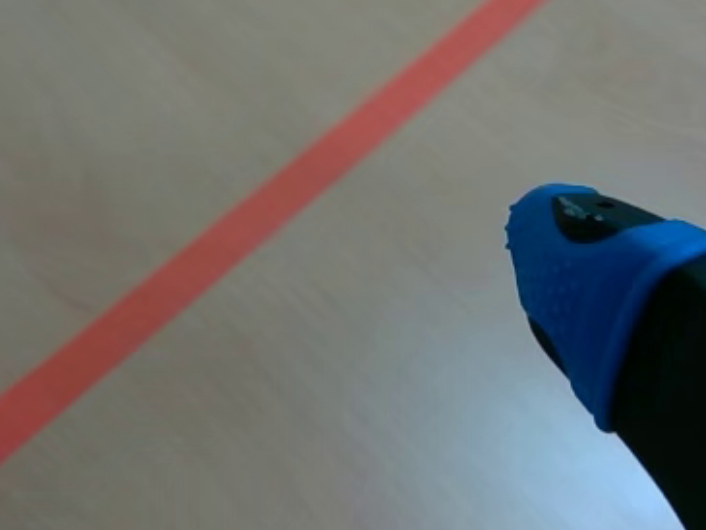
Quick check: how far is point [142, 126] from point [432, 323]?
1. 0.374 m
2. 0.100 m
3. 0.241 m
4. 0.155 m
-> 4
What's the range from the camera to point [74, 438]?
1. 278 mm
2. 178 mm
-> 1
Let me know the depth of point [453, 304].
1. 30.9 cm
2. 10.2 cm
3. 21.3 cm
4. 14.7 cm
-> 1
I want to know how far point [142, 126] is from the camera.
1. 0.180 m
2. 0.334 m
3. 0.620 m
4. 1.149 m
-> 2
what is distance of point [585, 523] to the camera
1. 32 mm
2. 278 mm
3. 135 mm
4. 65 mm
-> 2
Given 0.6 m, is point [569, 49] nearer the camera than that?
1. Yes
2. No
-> 1
